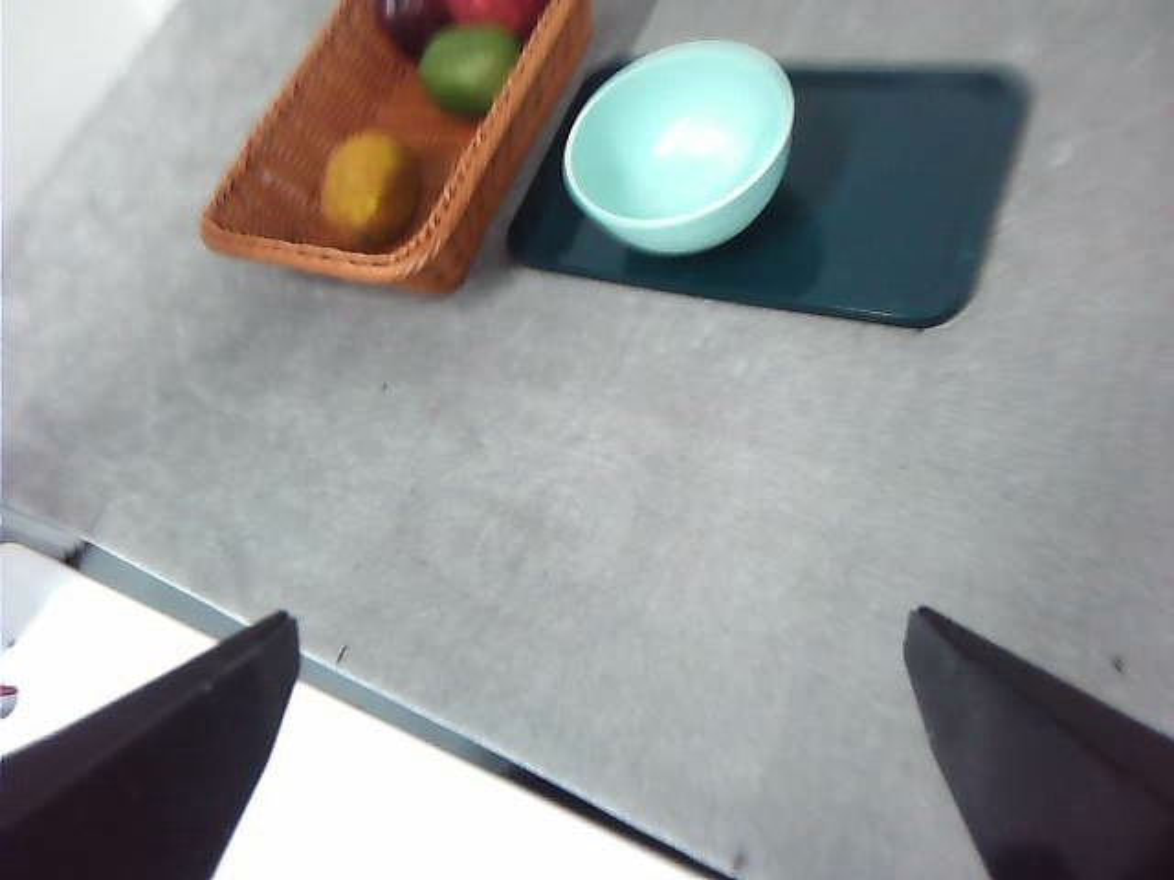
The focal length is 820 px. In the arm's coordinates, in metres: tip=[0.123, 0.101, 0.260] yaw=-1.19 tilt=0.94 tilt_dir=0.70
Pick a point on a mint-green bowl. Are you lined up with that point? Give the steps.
Mint-green bowl: at (679, 143)
Spot straight below the gripper: (846, 797)
Offset right in the picture ≈ -0.044 m
Offset up in the picture ≈ 0.346 m
Picture right, in the arm's axes = (cos(yaw), sin(yaw)) = (cos(-1.19), sin(-1.19)) = (0.372, -0.928)
Picture up, in the arm's axes = (-sin(yaw), cos(yaw)) = (0.928, 0.372)
Move = offset right · picture right + offset up · picture up = -0.044 · (0.372, -0.928) + 0.346 · (0.928, 0.372) = (0.305, 0.170) m
Goal = tip + move = (0.123, 0.101) + (0.305, 0.170) = (0.428, 0.271) m
Distance to move = √(0.305² + 0.170²) = 0.349 m
Lined up (within 0.02 m)? 0.349 ≥ 0.02, so no
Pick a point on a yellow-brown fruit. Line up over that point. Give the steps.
Yellow-brown fruit: at (367, 184)
Spot straight below the gripper: (846, 797)
Offset right in the picture ≈ -0.227 m
Offset up in the picture ≈ 0.341 m
Picture right, in the arm's axes = (cos(yaw), sin(yaw)) = (cos(-1.19), sin(-1.19)) = (0.372, -0.928)
Picture up, in the arm's axes = (-sin(yaw), cos(yaw)) = (0.928, 0.372)
Move = offset right · picture right + offset up · picture up = -0.227 · (0.372, -0.928) + 0.341 · (0.928, 0.372) = (0.232, 0.338) m
Goal = tip + move = (0.123, 0.101) + (0.232, 0.338) = (0.355, 0.439) m
Distance to move = √(0.232² + 0.338²) = 0.410 m
Lined up already (within 0.02 m)? 0.410 ≥ 0.02, so no
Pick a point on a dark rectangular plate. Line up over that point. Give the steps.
Dark rectangular plate: at (899, 202)
Spot straight below the gripper: (846, 797)
Offset right in the picture ≈ 0.065 m
Offset up in the picture ≈ 0.278 m
Picture right, in the arm's axes = (cos(yaw), sin(yaw)) = (cos(-1.19), sin(-1.19)) = (0.372, -0.928)
Picture up, in the arm's axes = (-sin(yaw), cos(yaw)) = (0.928, 0.372)
Move = offset right · picture right + offset up · picture up = 0.065 · (0.372, -0.928) + 0.278 · (0.928, 0.372) = (0.282, 0.043) m
Goal = tip + move = (0.123, 0.101) + (0.282, 0.043) = (0.405, 0.144) m
Distance to move = √(0.282² + 0.043²) = 0.285 m
Lined up already (within 0.02 m)? 0.285 ≥ 0.02, so no
